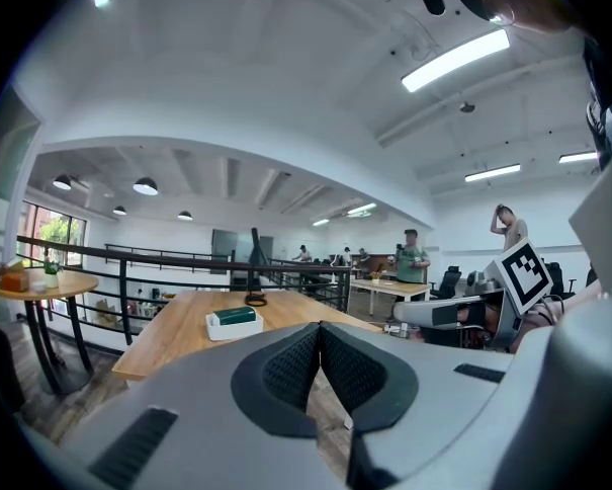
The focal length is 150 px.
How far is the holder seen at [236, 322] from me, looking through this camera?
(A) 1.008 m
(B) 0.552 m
B
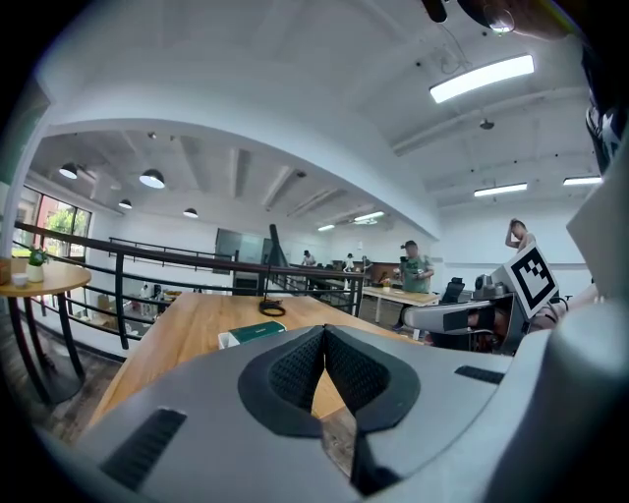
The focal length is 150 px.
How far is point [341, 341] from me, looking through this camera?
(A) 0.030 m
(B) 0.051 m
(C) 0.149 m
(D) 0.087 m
D
